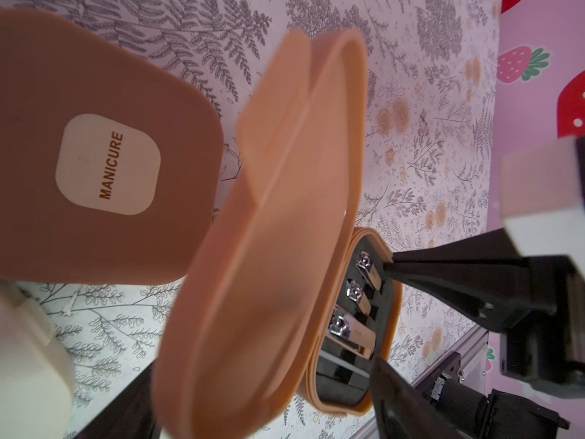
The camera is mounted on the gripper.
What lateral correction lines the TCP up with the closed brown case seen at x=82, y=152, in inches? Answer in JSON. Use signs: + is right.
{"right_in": -3.4}

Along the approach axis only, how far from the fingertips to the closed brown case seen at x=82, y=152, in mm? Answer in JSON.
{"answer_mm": 50}

